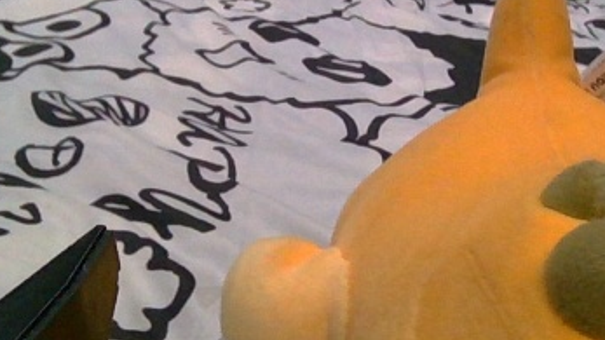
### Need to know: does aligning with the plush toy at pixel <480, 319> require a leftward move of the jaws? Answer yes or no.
No

